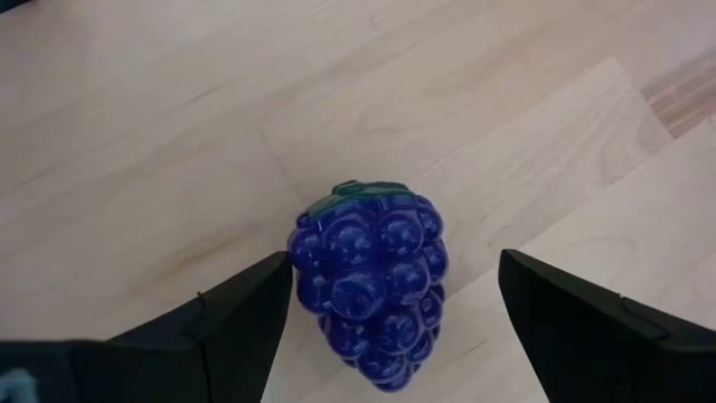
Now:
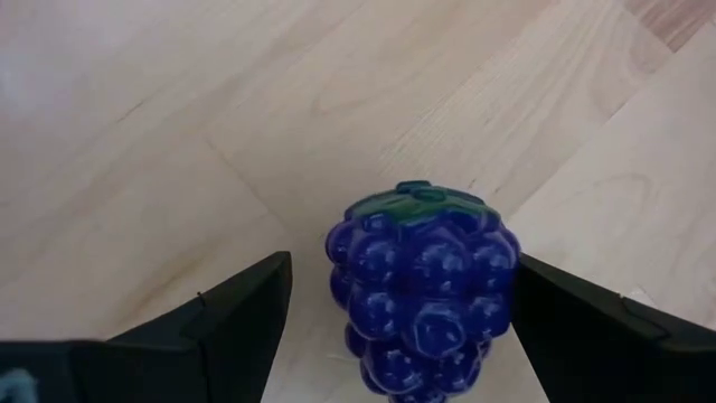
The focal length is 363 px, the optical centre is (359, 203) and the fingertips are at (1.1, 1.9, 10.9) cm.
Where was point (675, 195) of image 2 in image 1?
[655, 261]
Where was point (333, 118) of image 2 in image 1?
[375, 138]
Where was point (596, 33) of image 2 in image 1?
[612, 109]
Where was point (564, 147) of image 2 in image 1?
[568, 201]
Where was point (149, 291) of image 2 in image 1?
[175, 265]
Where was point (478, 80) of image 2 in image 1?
[505, 130]
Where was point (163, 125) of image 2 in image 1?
[226, 115]
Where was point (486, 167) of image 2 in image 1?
[498, 206]
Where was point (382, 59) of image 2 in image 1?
[426, 96]
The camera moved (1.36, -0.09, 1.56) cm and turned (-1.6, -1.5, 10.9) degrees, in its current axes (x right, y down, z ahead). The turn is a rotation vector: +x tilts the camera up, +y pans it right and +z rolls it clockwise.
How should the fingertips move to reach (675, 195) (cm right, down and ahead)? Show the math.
In image 1: (655, 261)
Lens distortion: small
With the camera's turn undone = (655, 261) rotated by (1.6, 1.5, -10.9) degrees = (675, 193)
Shift in y = 193 - 195 = -2 px, too small to triangulate
Depth ≈ 12.8 cm
Right of the camera ≈ 11.3 cm
Down from the camera ≈ -0.3 cm
From the fingertips = (right, down, depth) - fingertips = (11.3, -0.3, 12.8) - (1.1, 1.9, 10.9) = (10.2, -2.2, 1.9) cm
Between the fingers? no
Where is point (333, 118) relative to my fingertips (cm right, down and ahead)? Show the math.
In image 1: (375, 138)
Lens distortion: small
With the camera's turn undone = (375, 138) rotated by (1.6, 1.5, -10.9) degrees = (371, 125)
Shift in x = 371 - 333 = 38 px
Pixels from centre = 371 - 359 = 12 px
Depth = (focal length * move right - pixels from centre * move ahead) / shift = (363 * 1.36 - 12 * 1.56) / 38 = (493.68 - 18.72) / 38 = 474.96 / 38 = 12.5 cm
Right of the camera = (x - centre x) * depth / focal length = (333 - 359) * 12.5 / 363 = -0.9 cm
Down from the camera = (y - centre y) * depth / focal length = (118 - 203) * 12.5 / 363 = -2.9 cm
From the fingertips = (right, down, depth) - fingertips = (-0.9, -2.9, 12.5) - (1.1, 1.9, 10.9) = (-2.0, -4.8, 1.6) cm
Between the fingers? no
